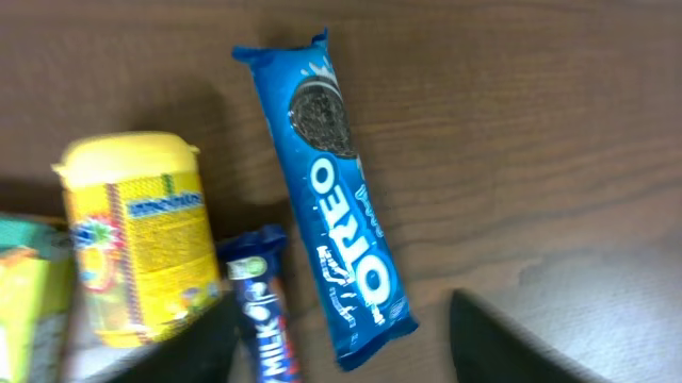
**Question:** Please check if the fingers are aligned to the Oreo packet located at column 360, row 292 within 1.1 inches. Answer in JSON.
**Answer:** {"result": false}

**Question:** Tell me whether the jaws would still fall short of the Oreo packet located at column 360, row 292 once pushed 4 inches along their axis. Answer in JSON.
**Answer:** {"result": false}

